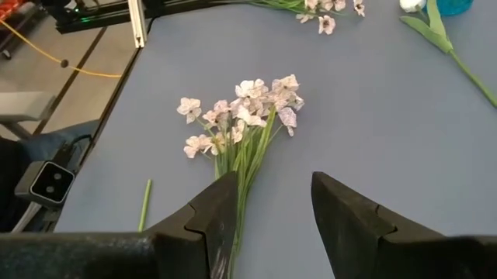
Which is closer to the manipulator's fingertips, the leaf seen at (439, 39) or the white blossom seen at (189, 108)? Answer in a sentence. Relative to the fingertips, the closer of the leaf seen at (439, 39) and the white blossom seen at (189, 108) is the white blossom.
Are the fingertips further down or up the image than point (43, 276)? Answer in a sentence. In the image, the fingertips appear further up.
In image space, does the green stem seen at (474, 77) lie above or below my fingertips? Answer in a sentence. In the photo, the green stem seen at (474, 77) is above the fingertips.
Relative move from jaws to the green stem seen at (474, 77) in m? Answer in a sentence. The TCP reaches the green stem seen at (474, 77) after a tool-frame translation of 0.256 m to the right, 0.022 m up and 0.210 m forward.
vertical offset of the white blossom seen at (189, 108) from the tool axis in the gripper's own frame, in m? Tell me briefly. It's 0.024 m down in the gripper's frame.
